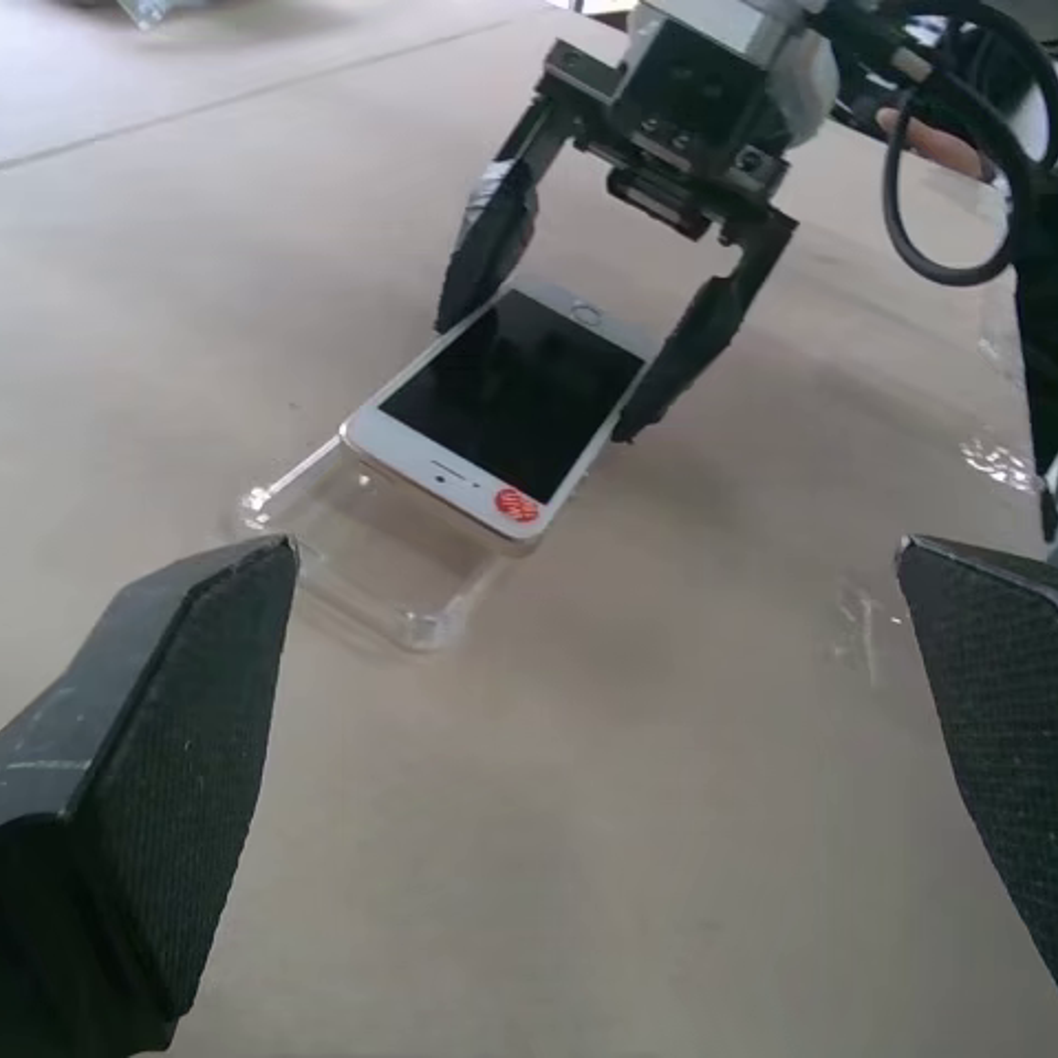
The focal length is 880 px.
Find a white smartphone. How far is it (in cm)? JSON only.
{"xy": [501, 417], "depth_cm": 24.5}
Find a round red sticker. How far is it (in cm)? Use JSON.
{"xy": [510, 501], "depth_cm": 22.2}
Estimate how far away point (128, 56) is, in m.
0.387
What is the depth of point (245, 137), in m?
0.364
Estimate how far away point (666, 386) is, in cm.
25.7
